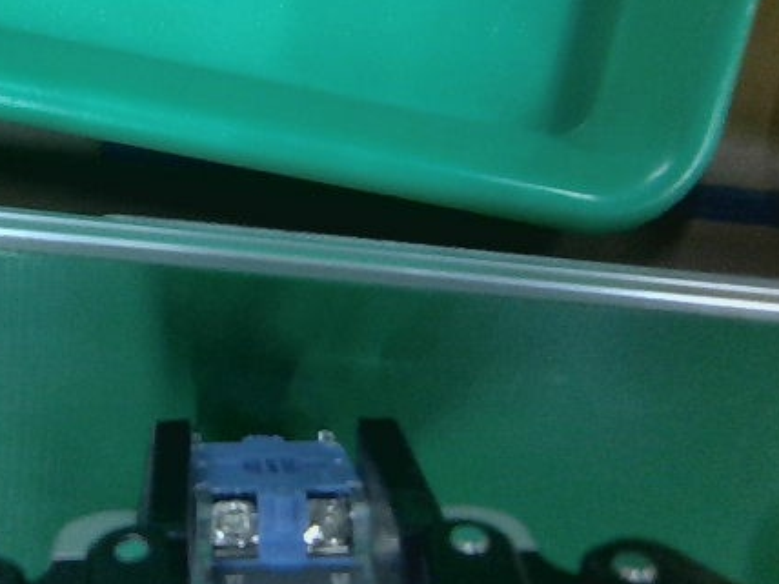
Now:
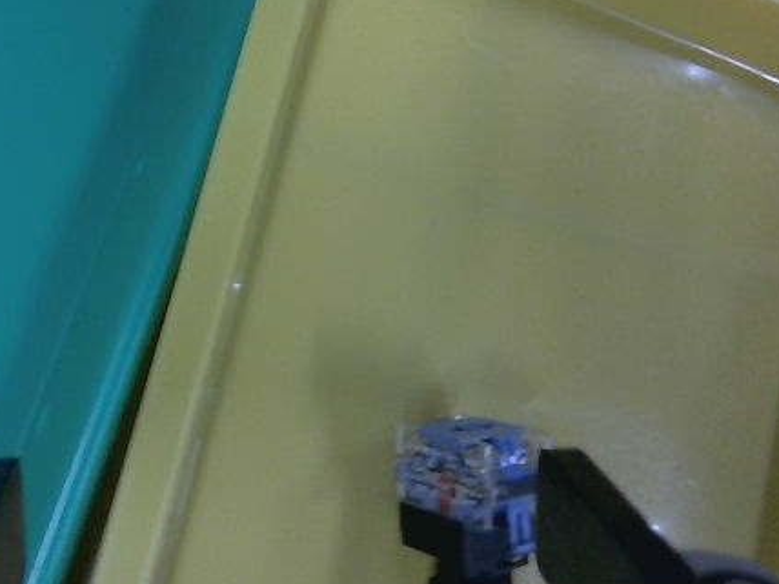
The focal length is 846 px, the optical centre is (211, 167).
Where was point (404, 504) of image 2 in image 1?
out of view
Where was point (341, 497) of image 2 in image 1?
out of view
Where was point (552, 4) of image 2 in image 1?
out of view
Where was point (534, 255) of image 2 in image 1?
out of view
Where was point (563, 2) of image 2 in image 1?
out of view
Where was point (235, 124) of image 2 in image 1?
out of view
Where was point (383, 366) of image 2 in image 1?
out of view
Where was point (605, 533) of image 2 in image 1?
on the gripper
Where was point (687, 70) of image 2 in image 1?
out of view
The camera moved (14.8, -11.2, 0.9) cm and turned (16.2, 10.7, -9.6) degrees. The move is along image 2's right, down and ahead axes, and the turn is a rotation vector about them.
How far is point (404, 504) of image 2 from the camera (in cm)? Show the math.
Same point in image 1: out of view, so can't triangulate
Estimated depth ≈ 25.3 cm
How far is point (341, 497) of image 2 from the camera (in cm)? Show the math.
Same point in image 1: out of view, so can't triangulate
Estimated depth ≈ 26.3 cm
